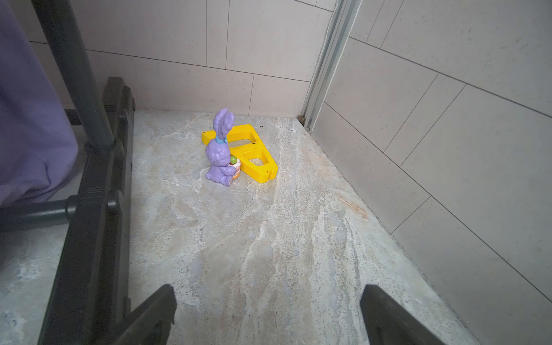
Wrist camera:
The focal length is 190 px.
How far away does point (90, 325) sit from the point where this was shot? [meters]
Roughly 0.112 m
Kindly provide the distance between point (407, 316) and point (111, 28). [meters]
Roughly 0.472 m
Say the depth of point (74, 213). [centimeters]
Roughly 15.5 cm
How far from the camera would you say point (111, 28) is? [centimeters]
Roughly 30.9 cm
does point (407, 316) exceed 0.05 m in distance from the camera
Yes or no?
Yes
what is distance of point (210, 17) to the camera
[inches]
Roughly 13.4 in
